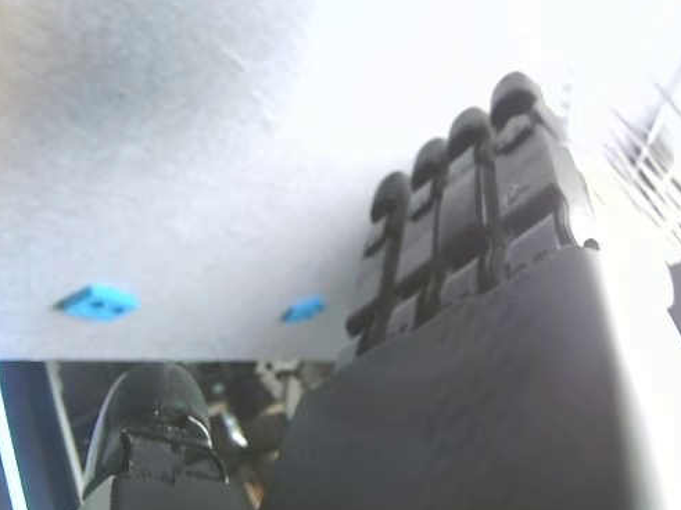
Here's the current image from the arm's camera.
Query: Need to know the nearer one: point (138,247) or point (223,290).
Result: point (138,247)
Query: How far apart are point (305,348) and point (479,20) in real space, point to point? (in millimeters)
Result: 523 millimetres
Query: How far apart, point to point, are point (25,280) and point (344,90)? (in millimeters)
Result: 212 millimetres
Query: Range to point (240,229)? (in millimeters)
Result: 334 millimetres
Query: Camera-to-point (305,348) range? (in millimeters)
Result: 679 millimetres
